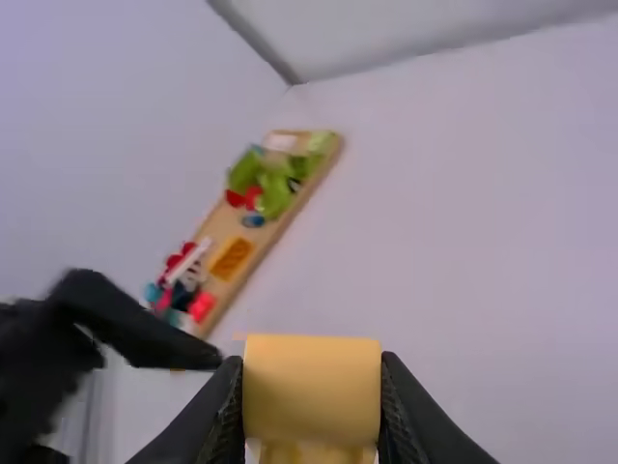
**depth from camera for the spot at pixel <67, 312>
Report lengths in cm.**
17.8 centimetres.

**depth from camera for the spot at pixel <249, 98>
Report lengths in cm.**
80.0 centimetres.

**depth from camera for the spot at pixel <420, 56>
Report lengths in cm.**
47.5 centimetres.

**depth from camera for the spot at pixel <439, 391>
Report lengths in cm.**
21.9 centimetres.

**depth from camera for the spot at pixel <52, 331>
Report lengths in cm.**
17.1 centimetres.

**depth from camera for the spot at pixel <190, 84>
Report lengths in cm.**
74.1 centimetres.

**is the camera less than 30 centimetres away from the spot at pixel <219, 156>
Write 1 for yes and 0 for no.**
0

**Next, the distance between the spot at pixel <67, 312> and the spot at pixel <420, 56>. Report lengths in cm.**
47.2 centimetres.

